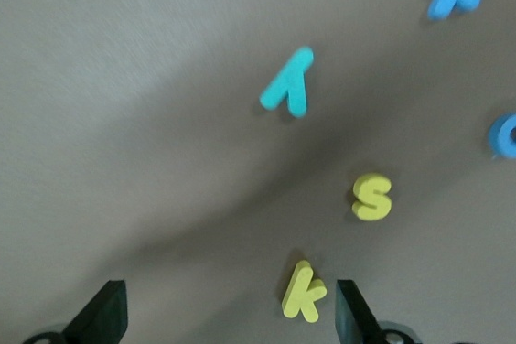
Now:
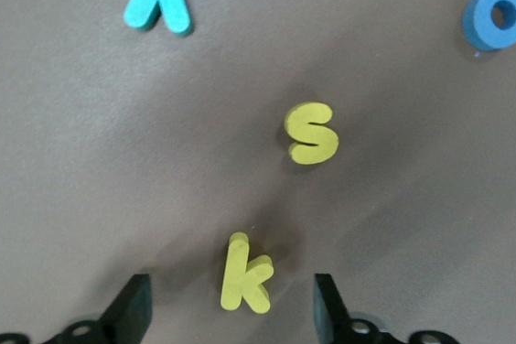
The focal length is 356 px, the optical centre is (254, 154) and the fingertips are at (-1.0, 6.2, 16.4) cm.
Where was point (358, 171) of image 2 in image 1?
[398, 229]
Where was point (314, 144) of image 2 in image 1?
[373, 206]
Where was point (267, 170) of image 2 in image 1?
[334, 219]
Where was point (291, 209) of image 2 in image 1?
[345, 249]
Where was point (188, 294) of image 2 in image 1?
[255, 301]
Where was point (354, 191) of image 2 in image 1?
[393, 243]
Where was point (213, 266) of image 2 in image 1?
[280, 282]
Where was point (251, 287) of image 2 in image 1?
[308, 303]
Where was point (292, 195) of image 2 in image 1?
[349, 239]
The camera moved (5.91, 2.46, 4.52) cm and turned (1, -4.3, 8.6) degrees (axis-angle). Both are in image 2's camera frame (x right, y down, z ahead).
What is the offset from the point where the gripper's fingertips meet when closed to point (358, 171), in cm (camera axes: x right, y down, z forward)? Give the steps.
Same point in image 1: (398, 229)
Lens distortion: small
Without the rotation = (398, 229) rotated by (-1, 4.3, -8.6) degrees = (441, 213)
Parallax in x = 441 − 358 = 83 px
Pixels from centre = 441 − 254 = 187 px
Depth = (focal length × move right − pixels from centre × move ahead) / parallax = (356 × 5.91 − 187 × 4.52) / 83 = (2103.96 − 845.24) / 83 = 1258.72 / 83 = 15.2 cm
Right of the camera = (x − centre x) × depth / focal length = (358 − 254) × 15.2 / 356 = 4.4 cm
Down from the camera = (y − centre y) × depth / focal length = (171 − 154) × 15.2 / 356 = 0.7 cm
From the fingertips = (right, down, depth) − fingertips = (4.4, 0.7, 15.2) − (-1.0, 6.2, 16.4) = (5.4, -5.5, -1.2) cm
Between the fingers? no
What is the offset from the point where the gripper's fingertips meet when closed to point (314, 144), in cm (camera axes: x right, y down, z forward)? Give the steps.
Same point in image 1: (373, 206)
Lens distortion: small
Without the rotation = (373, 206) rotated by (-1, 4.3, -8.6) degrees = (411, 193)
Parallax in x = 411 − 314 = 97 px
Pixels from centre = 411 − 254 = 157 px
Depth = (focal length × move right − pixels from centre × move ahead) / parallax = (356 × 5.91 − 157 × 4.52) / 97 = (2103.96 − 709.64) / 97 = 1394.32 / 97 = 14.4 cm
Right of the camera = (x − centre x) × depth / focal length = (314 − 254) × 14.4 / 356 = 2.4 cm
Down from the camera = (y − centre y) × depth / focal length = (144 − 154) × 14.4 / 356 = -0.4 cm
From the fingertips = (right, down, depth) − fingertips = (2.4, -0.4, 14.4) − (-1.0, 6.2, 16.4) = (3.4, -6.6, -2.0) cm
Between the fingers? no
